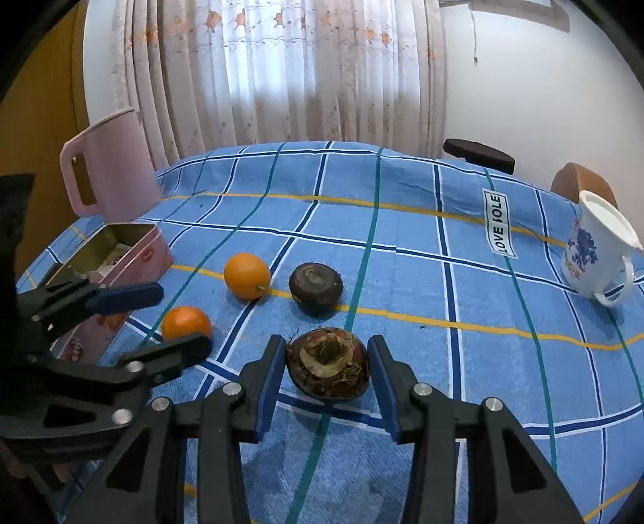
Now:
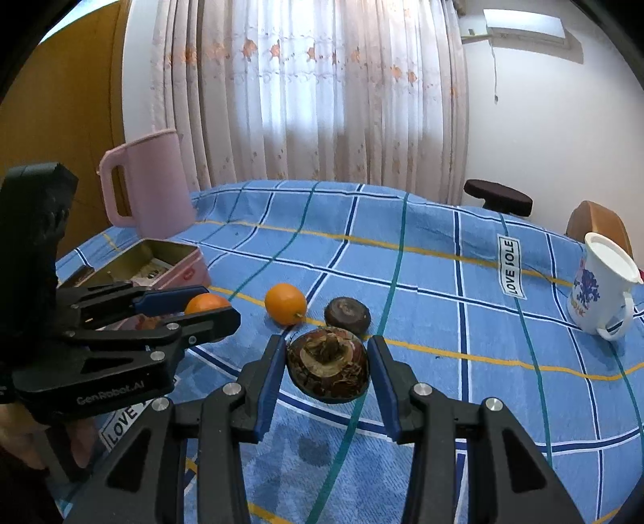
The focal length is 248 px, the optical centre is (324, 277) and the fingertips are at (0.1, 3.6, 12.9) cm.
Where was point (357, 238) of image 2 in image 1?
[328, 197]
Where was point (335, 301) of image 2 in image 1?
[301, 268]
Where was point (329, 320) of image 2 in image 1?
[294, 291]
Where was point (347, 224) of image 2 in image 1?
[316, 184]
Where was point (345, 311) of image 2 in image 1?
[312, 279]
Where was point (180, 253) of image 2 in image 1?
[141, 234]
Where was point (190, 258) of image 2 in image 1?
[147, 238]
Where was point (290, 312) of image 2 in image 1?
[251, 285]
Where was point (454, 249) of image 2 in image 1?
[435, 205]
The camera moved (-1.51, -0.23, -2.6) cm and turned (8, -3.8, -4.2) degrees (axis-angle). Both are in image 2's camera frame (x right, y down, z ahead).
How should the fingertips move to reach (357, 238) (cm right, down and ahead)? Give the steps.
Same point in image 1: (328, 197)
Lens distortion: small
Corrected for the turn = (328, 197) rotated by (-8, 3.8, 4.2) degrees = (349, 235)
Parallax in x = 349 - 357 = -8 px, too small to triangulate
Depth by eye ≈ 33.9 cm
Right of the camera = (x - centre x) · depth / focal length = (357 - 324) · 33.9 / 248 = 4.5 cm
Down from the camera = (y - centre y) · depth / focal length = (238 - 277) · 33.9 / 248 = -5.3 cm
From the fingertips = (right, down, depth) - fingertips = (4.5, -5.3, 33.9) - (0.1, 3.6, 12.9) = (4.4, -8.9, 21.0) cm
If I closed now, would that point be between the fingertips? no
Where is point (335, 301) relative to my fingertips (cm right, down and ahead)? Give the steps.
Same point in image 1: (301, 268)
Lens distortion: small
Corrected for the turn = (301, 268) rotated by (-8, 3.8, 4.2) degrees = (317, 302)
Parallax in x = 317 - 335 = -18 px
Pixels from centre = 317 - 324 = -7 px
Depth = (focal length · move right - pixels from centre · move ahead) / parallax = (248 · (-1.51) - (-7) · (-2.6)) / (-18) = (-374.48 - 18.2) / (-18) = -392.68 / (-18) = 21.8 cm
Right of the camera = (x - centre x) · depth / focal length = (335 - 324) · 21.8 / 248 = 1.0 cm
Down from the camera = (y - centre y) · depth / focal length = (301 - 277) · 21.8 / 248 = 2.1 cm
From the fingertips = (right, down, depth) - fingertips = (1.0, 2.1, 21.8) - (0.1, 3.6, 12.9) = (0.9, -1.5, 8.9) cm
If I closed now, would that point be between the fingertips? no
